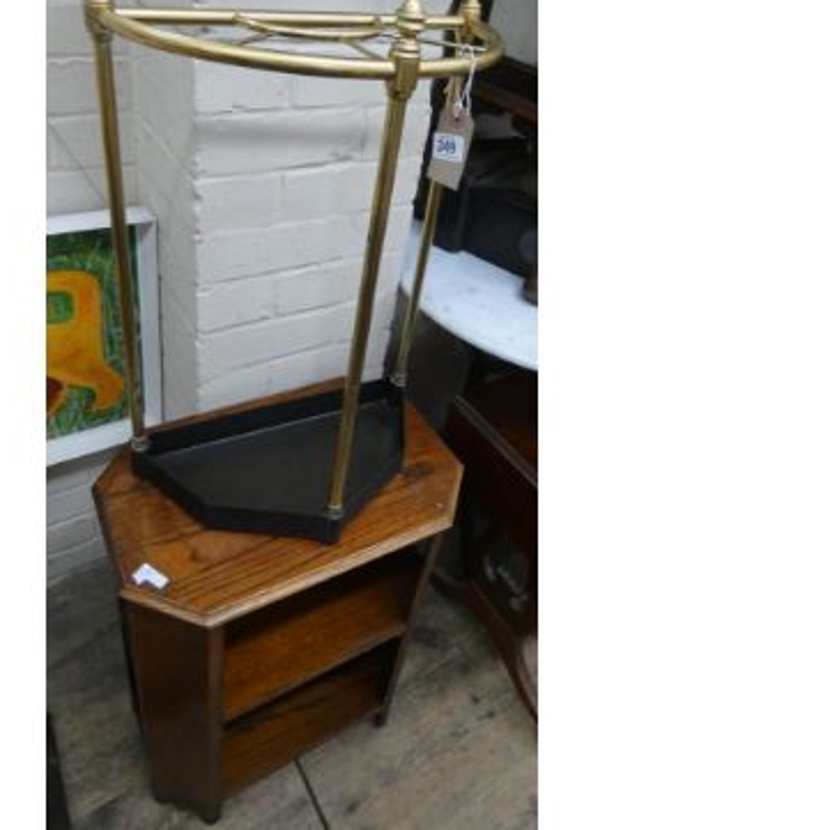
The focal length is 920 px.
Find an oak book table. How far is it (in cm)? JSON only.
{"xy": [265, 619], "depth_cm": 155.8}
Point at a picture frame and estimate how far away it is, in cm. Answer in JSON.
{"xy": [95, 332], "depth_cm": 162.1}
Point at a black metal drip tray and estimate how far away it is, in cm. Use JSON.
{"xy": [279, 463], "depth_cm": 143.0}
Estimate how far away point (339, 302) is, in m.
1.562
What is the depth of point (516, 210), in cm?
167.8
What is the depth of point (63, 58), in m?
1.344
